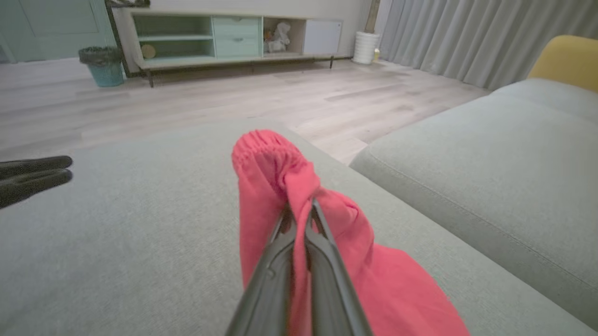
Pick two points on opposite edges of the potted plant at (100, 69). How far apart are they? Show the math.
Actual size ≈ 27.2 cm
Endpoints: (99, 46), (102, 86)
Size in pixels = √((102 − 99)² + (86 − 46)²) = 40 px
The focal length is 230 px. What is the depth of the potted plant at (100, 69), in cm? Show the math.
Distance from the camera = focal length × actual size / size in pixels = 230 × 27.2 / 40 = 156.4 cm
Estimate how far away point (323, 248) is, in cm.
7.5
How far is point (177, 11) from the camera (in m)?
1.560
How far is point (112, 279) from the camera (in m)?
0.216
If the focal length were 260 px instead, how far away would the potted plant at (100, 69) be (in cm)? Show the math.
Distance from the camera = focal length × actual size / size in pixels = 260 × 27.2 / 40 = 176.8 cm
